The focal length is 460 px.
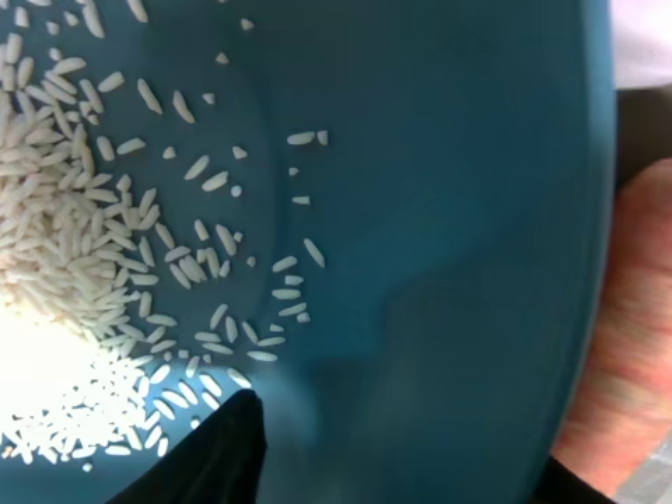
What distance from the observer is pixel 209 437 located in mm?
73

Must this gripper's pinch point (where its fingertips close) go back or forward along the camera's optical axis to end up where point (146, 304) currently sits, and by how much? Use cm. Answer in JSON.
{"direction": "forward", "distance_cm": 2.1}

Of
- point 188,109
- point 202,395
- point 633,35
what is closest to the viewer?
point 633,35

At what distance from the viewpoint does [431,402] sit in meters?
0.097

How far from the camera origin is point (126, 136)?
0.103m

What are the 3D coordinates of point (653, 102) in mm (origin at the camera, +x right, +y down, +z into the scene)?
(59, -28, 82)

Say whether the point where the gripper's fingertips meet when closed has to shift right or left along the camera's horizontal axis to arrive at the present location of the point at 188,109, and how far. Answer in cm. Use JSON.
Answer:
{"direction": "left", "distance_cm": 3.4}

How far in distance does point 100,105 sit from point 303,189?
47 millimetres

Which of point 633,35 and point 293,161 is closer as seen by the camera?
point 633,35

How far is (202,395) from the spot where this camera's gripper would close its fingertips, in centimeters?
4.6

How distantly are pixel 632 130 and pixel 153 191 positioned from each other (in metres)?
0.102

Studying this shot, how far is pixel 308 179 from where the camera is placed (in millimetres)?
102

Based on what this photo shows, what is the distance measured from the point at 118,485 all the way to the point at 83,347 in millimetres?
41

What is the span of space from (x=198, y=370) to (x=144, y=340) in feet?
0.052

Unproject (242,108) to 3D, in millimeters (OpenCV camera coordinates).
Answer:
(-20, -31, 99)

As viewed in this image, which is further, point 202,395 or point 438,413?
point 202,395

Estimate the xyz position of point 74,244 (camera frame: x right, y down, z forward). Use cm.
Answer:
(-6.2, -0.2, 11.0)

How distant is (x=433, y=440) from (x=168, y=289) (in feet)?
0.236

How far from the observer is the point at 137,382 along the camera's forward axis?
0.124 metres

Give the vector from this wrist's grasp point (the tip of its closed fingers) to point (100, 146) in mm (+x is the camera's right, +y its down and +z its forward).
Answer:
(-55, -58, 9)

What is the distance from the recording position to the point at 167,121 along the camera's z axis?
0.101 metres

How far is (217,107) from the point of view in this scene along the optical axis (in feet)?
0.324

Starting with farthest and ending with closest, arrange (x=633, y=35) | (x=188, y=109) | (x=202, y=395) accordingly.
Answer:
(x=202, y=395), (x=188, y=109), (x=633, y=35)

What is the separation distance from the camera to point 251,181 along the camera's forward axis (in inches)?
4.12

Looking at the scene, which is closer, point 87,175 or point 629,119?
point 629,119

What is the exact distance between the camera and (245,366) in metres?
0.119
